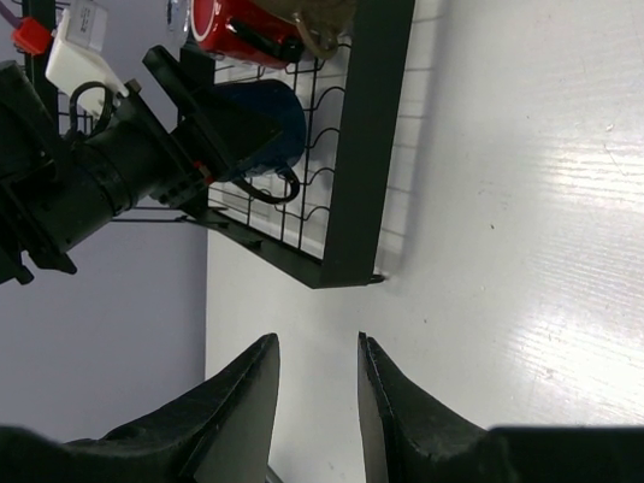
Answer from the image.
From the camera's perspective, does the red mug at [234, 29] sit right or left of the hand?
Left.

As seen in the picture, which way should the gripper move horizontally to make room between itself and the dark blue mug at [271, 99]?
Right.

Which way, up or down in the image, would the dark blue mug at [271, 99] have to slide to end up at the tan cup at [319, 21]?
Up.

